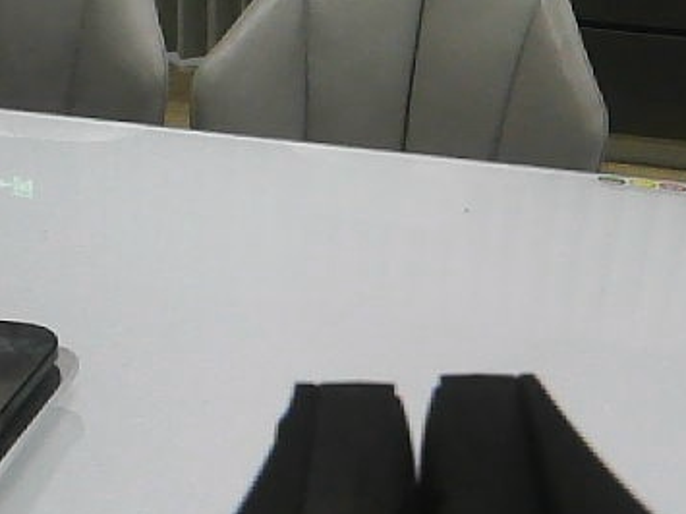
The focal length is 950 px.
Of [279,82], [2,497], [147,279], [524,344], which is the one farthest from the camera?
[279,82]

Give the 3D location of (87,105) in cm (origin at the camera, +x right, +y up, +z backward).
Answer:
(-30.4, 18.2, -114.8)

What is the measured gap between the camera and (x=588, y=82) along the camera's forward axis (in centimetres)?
103.5

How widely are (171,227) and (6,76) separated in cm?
62.6

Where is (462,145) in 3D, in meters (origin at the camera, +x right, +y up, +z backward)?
(0.146, 0.135, -1.146)

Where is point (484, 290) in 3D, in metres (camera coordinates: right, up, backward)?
(0.094, -0.022, -0.631)

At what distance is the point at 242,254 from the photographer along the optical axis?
655mm

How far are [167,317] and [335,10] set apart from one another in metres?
0.68

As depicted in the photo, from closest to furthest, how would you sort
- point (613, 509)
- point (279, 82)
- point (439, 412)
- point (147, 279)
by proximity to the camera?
1. point (613, 509)
2. point (439, 412)
3. point (147, 279)
4. point (279, 82)

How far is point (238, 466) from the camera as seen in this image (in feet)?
1.46

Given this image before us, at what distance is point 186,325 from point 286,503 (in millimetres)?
475

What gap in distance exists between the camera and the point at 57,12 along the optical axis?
1.17 metres

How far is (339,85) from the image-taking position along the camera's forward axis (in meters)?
1.16

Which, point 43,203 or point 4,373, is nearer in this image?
point 4,373

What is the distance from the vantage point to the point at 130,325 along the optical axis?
55.6cm

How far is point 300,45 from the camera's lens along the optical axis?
1147mm

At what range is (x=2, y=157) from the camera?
79.6 cm

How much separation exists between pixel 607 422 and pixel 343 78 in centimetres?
74.2

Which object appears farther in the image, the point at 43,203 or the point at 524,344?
the point at 43,203

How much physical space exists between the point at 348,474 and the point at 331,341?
45.7 centimetres

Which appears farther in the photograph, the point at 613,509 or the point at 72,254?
the point at 72,254

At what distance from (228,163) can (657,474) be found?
18.94 inches

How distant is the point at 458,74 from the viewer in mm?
1139
